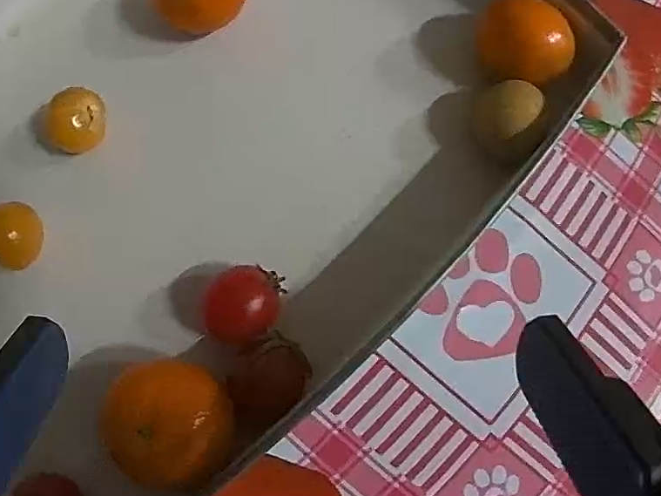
Operator: Which horizontal direction should the dull yellow-green fruit seen at (509, 111) be moved so that it is in the centre of the image, not off to one side?
Options: left | right
Robot: left
Operator: When the dull yellow-green fruit seen at (509, 111) is moved to the tray seen at (300, 142), does it go right or left in the photo?
Options: left | right
Robot: left
Operator: Down or up in the picture: which way must the small red tomato seen at (242, 295) go to end up at the dull yellow-green fruit seen at (509, 111)?
Options: up | down
Robot: up
Operator: When the small red tomato seen at (242, 295) is moved to the dull yellow-green fruit seen at (509, 111), does it go right or left in the photo?
Options: left | right
Robot: right
Operator: Is the small red tomato seen at (242, 295) too wide relative to a 0.041 m gripper opening?
Options: Yes | No
Robot: No
Operator: For reaching the small red tomato seen at (242, 295), does the tray seen at (300, 142) go up or down in the picture?
Options: down | up
Robot: down
